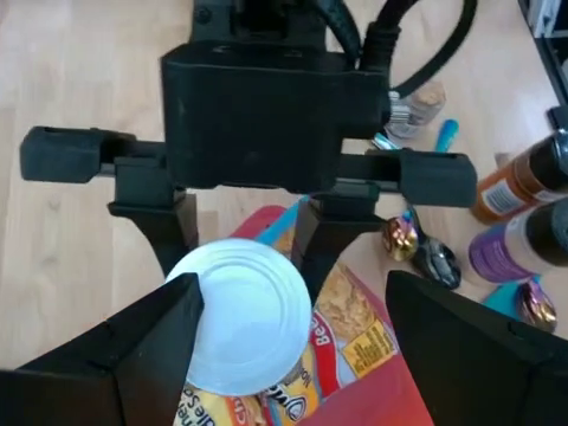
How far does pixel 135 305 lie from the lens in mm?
80

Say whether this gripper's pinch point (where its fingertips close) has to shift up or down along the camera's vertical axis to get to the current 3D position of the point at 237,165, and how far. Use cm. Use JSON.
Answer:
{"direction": "up", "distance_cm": 3.3}

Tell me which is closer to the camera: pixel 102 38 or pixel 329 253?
pixel 329 253

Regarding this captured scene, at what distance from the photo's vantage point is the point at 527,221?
280 mm

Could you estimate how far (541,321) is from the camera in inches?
13.21

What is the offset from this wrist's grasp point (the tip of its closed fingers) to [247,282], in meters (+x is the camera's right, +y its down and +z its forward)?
(-0.012, 0.000, 0.004)

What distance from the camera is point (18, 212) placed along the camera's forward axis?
0.323 meters

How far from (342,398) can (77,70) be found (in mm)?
395

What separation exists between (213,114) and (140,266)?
262mm

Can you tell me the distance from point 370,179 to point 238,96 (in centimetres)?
8.8

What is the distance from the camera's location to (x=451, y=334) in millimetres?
78

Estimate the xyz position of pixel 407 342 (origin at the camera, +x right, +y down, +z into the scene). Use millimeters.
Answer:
(30, 32, 95)

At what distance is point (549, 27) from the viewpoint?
1.504ft

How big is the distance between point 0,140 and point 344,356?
0.361m

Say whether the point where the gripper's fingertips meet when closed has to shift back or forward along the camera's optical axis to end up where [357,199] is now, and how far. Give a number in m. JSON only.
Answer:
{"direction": "forward", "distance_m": 0.052}

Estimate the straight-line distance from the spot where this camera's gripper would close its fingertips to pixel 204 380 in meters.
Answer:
0.038

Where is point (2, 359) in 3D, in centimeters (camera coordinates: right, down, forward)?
(-22.5, 11.7, 28.6)

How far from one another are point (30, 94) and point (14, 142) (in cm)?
5.4

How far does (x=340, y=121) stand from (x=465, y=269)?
307 millimetres

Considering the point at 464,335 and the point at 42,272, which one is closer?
the point at 464,335

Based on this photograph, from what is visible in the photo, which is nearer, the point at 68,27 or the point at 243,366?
the point at 243,366

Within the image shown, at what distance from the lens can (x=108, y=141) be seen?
0.144m

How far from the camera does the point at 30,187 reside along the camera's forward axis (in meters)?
0.332

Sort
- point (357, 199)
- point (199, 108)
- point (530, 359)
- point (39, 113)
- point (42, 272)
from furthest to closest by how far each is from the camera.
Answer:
point (39, 113) → point (42, 272) → point (357, 199) → point (199, 108) → point (530, 359)

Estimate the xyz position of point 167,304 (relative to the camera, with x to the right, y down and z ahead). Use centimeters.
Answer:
(-2.5, 2.0, 8.1)

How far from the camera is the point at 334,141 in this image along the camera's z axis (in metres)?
0.099

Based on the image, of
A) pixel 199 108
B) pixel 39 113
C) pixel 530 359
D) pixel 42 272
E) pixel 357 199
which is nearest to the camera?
pixel 530 359
